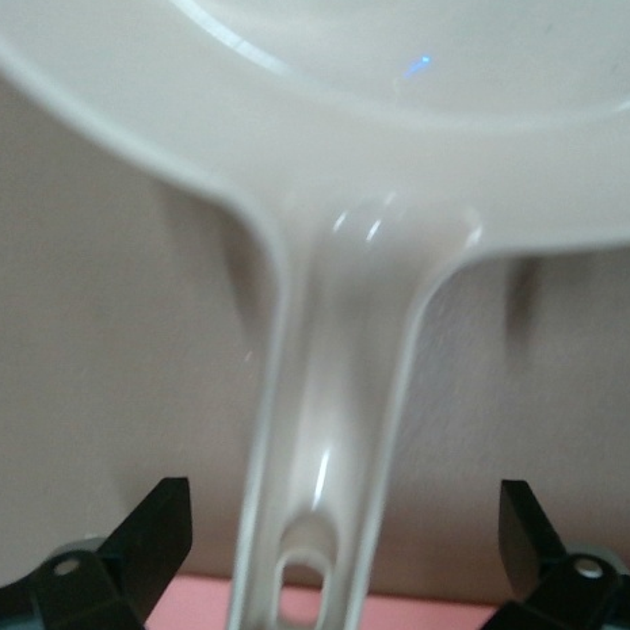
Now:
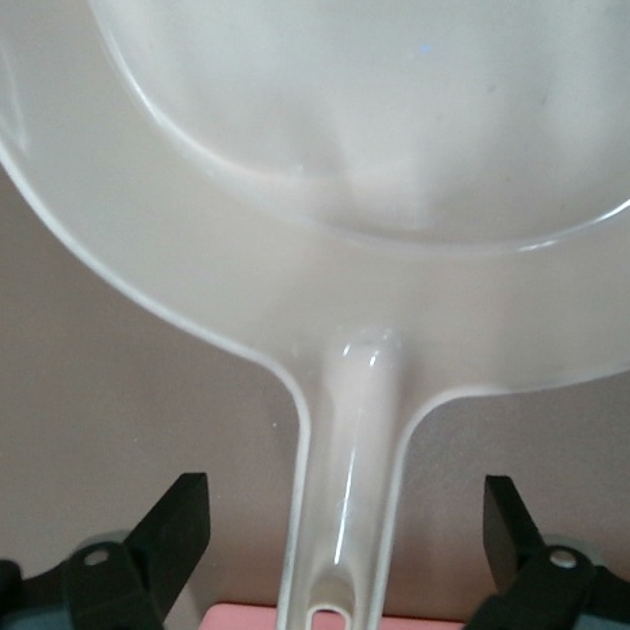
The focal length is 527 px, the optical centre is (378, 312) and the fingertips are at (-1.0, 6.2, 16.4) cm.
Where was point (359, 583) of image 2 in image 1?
[345, 533]
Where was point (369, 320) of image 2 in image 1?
[370, 182]
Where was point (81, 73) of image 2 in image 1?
out of view
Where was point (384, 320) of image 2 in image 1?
[387, 182]
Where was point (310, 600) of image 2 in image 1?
[282, 547]
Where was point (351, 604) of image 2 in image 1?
[333, 557]
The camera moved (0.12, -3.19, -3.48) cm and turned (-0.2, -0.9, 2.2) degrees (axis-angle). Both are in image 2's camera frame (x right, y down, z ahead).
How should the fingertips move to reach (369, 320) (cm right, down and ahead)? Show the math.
In image 1: (370, 182)
Lens distortion: small
Without the rotation = (370, 182) rotated by (0.2, 0.9, -2.2) degrees = (373, 180)
Disparity in y = 180 - 320 = -140 px
Pixels from centre = 180 - 312 = -132 px
Depth = (focal length * move down - pixels from centre * move ahead) / disparity = (527 * (-3.19) - (-132) * (-3.48)) / (-140) = (-1681.13 - 459.36) / (-140) = -2140.49 / (-140) = 15.3 cm
Right of the camera = (x - centre x) * depth / focal length = (369 - 378) * 15.3 / 527 = -0.3 cm
Down from the camera = (y - centre y) * depth / focal length = (320 - 312) * 15.3 / 527 = 0.2 cm
From the fingertips = (right, down, depth) - fingertips = (-0.3, 0.2, 15.3) - (-1.0, 6.2, 16.4) = (0.7, -6.0, -1.1) cm
Is that point where the fingertips would close? no
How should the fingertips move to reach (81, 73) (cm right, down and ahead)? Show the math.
In image 1: out of view, so can't triangulate
Estimated depth: about 14.4 cm
Right of the camera = (x - centre x) * depth / focal length = (81 - 378) * 14.4 / 527 = -8.1 cm
Down from the camera = (y - centre y) * depth / focal length = (73 - 312) * 14.4 / 527 = -6.5 cm
From the fingertips = (right, down, depth) - fingertips = (-8.1, -6.5, 14.4) - (-1.0, 6.2, 16.4) = (-7.1, -12.7, -2.0) cm
Is that point where the fingertips would close? no
